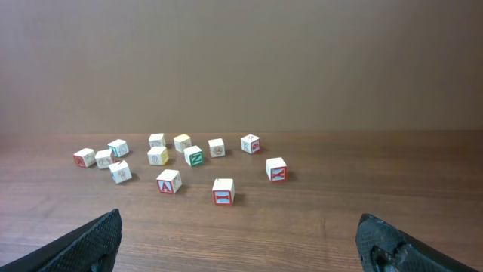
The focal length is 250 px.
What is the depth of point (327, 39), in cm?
51.3
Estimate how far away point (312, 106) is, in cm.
58.3
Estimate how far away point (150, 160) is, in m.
0.511
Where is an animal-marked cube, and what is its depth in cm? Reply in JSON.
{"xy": [223, 185], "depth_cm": 38.4}
